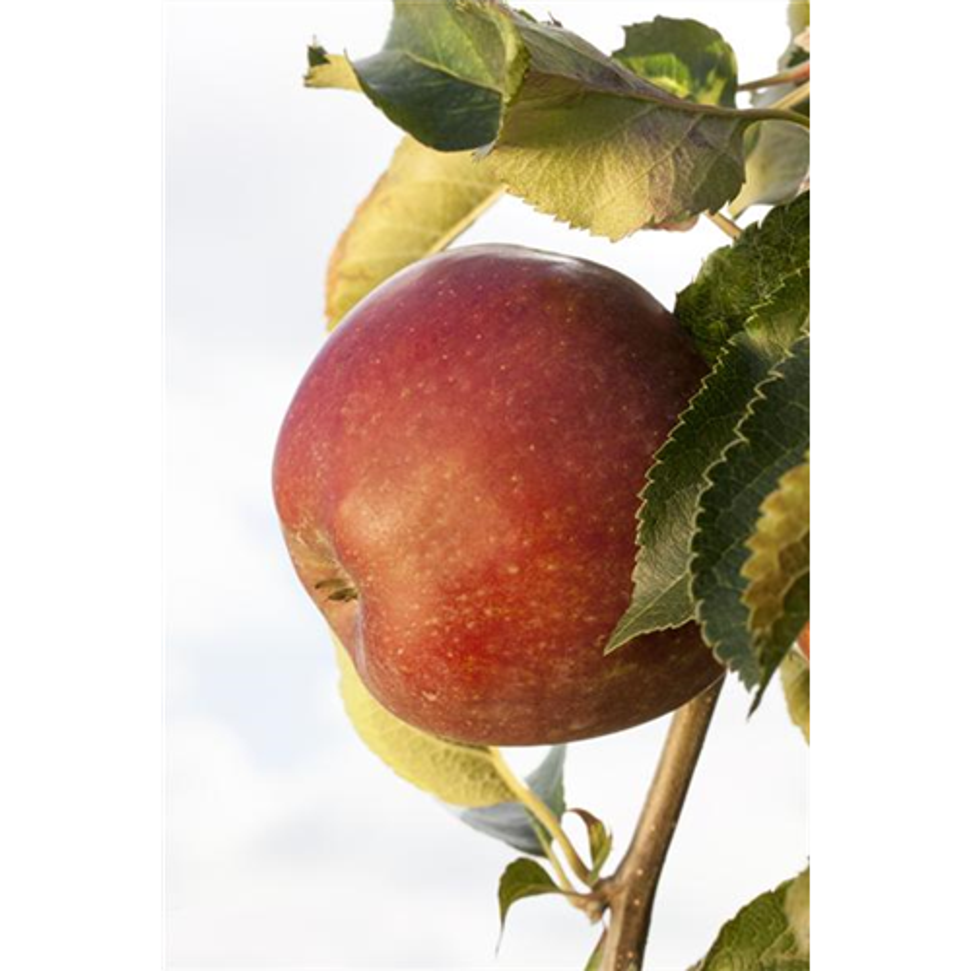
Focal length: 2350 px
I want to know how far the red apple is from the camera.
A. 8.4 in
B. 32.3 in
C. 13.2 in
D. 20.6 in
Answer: C
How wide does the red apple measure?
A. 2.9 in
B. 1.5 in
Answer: A
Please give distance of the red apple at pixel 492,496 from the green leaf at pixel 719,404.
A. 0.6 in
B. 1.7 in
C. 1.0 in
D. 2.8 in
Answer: B
